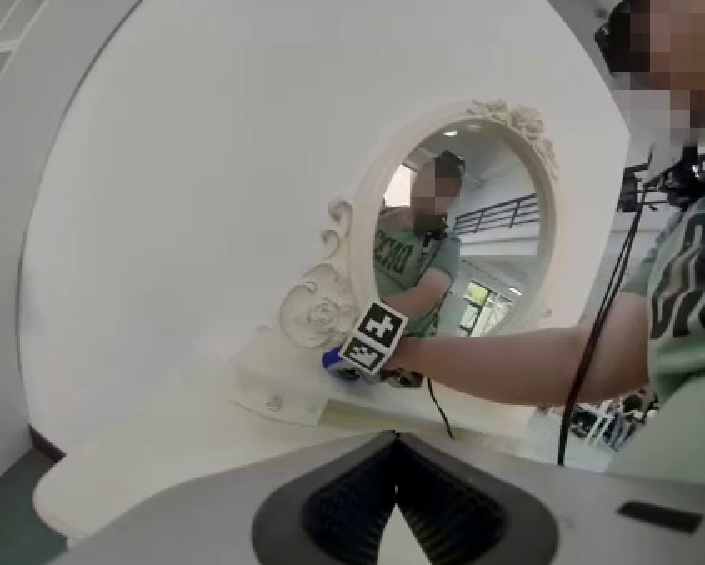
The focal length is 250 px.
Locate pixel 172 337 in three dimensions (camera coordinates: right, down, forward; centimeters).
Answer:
(-41.6, 11.6, 52.1)

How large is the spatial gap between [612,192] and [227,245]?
116.5cm

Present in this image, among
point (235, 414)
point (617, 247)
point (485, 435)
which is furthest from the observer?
point (617, 247)

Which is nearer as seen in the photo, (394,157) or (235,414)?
(235,414)

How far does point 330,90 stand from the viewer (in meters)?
0.49

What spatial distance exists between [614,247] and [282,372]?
3.33 m

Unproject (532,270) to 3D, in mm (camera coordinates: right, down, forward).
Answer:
(479, -41, 575)

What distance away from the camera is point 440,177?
55.1 cm

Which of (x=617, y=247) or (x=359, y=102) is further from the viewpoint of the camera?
(x=617, y=247)

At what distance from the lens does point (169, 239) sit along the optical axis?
19.80 inches

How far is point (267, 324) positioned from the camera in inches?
20.23

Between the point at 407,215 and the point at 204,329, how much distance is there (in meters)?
0.51

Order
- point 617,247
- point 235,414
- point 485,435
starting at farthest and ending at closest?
point 617,247 → point 485,435 → point 235,414

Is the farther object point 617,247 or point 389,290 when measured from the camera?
point 617,247

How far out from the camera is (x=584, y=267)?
59.5cm

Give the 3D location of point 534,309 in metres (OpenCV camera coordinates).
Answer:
(0.469, 0.062, 0.549)

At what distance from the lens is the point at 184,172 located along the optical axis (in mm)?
492

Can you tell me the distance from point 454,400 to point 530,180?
2.054 ft

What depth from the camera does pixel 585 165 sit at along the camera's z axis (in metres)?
0.55

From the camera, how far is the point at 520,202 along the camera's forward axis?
1.858 feet

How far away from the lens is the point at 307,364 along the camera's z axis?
494 mm

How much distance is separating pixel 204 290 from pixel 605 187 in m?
1.20

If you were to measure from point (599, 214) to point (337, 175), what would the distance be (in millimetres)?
819
